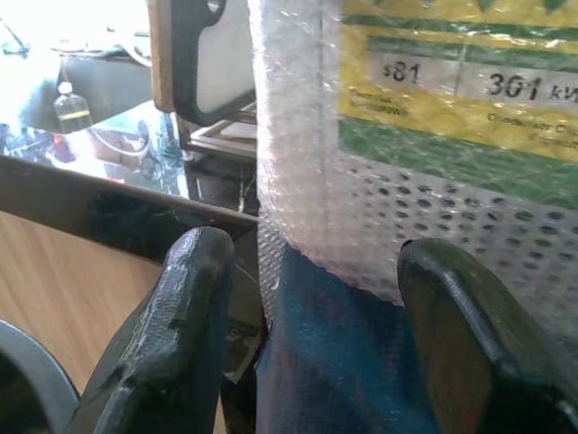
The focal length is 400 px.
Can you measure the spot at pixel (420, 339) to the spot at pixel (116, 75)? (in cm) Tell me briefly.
About 99 centimetres.

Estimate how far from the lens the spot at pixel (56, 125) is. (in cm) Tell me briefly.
92 centimetres from the camera.

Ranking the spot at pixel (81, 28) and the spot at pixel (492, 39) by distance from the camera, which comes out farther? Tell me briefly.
the spot at pixel (81, 28)

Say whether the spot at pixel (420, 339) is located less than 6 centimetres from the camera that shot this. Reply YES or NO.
NO

